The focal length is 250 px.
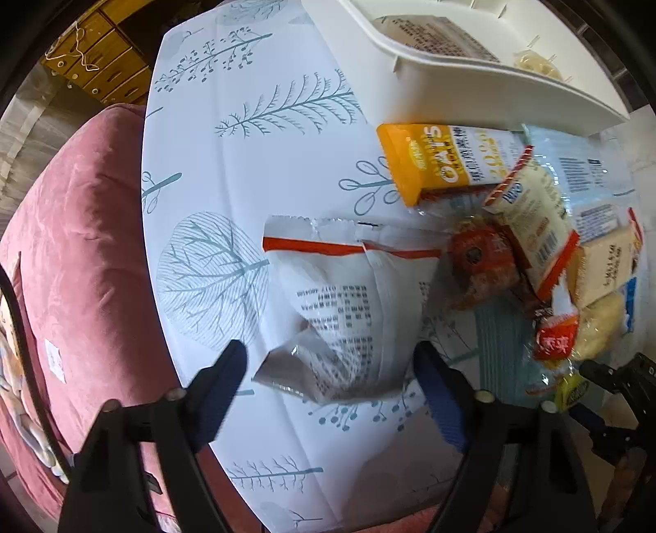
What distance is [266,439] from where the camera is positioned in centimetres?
16.4

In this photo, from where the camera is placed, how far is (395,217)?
0.523 ft

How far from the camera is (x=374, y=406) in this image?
0.16 metres

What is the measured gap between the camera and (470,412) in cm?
6.1

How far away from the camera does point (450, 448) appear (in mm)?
159

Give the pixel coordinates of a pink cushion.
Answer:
(82,246)

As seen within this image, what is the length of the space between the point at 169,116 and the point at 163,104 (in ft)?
0.08

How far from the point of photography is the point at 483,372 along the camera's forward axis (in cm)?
15.7

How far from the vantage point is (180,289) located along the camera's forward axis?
165mm

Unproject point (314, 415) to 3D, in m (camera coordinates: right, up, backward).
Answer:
(-0.008, -0.099, -0.162)

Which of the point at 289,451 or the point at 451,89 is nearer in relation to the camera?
the point at 451,89

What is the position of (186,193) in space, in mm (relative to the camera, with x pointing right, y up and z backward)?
(-107, 64, -164)

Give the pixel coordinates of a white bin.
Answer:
(472,82)

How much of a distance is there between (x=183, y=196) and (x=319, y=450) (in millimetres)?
223

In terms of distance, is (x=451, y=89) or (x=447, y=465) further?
(x=447, y=465)

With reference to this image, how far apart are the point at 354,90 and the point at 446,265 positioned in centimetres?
14.4

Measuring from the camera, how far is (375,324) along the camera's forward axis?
0.333 feet

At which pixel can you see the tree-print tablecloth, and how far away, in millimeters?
[246, 164], 163 millimeters

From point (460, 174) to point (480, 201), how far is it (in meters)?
0.04

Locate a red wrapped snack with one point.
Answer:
[480,263]
